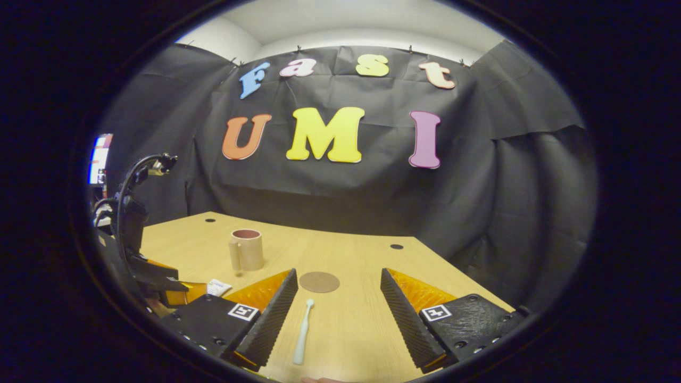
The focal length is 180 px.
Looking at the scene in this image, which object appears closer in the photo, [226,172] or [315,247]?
[315,247]

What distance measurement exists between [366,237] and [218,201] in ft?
2.774

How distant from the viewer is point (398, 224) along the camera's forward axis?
0.720 m

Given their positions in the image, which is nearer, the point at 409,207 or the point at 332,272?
the point at 332,272

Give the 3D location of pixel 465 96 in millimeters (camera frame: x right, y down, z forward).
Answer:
(682, -624, 586)

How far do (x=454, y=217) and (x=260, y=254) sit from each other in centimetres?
77.4

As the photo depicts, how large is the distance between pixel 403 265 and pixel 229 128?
1182 mm

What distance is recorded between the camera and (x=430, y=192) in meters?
0.672

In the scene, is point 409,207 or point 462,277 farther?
point 409,207

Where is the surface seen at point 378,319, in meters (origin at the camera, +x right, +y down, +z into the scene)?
(0.063, 0.243, 0.217)

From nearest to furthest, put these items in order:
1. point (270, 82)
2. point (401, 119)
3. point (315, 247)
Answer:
1. point (315, 247)
2. point (401, 119)
3. point (270, 82)

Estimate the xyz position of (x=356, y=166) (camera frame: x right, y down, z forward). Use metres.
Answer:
(0.061, -0.144, 0.716)

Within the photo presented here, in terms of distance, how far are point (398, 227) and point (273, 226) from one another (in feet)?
1.846

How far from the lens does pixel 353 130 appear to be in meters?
0.723

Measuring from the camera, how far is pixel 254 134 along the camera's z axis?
78.4cm

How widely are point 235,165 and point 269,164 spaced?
0.231 metres

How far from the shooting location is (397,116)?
0.689m

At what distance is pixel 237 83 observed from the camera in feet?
2.679

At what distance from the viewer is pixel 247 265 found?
319mm

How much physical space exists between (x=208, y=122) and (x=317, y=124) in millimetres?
871

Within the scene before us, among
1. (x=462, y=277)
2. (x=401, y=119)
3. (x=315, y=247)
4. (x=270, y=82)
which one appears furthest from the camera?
(x=270, y=82)

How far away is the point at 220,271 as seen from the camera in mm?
284

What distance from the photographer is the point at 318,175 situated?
73.4cm
